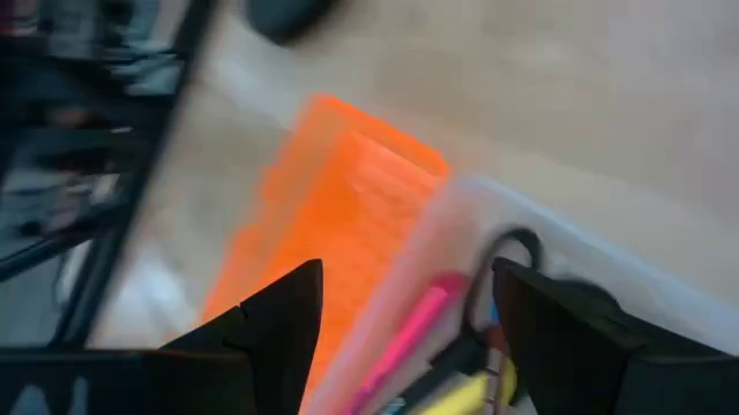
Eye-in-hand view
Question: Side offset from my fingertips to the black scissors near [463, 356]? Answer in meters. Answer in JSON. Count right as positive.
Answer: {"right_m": 0.033}

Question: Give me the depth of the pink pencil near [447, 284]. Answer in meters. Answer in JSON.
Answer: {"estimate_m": 0.202}

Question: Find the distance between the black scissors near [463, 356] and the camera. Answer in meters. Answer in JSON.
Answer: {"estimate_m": 0.176}

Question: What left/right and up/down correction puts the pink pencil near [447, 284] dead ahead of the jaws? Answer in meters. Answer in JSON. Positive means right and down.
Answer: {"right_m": 0.031, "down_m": 0.053}

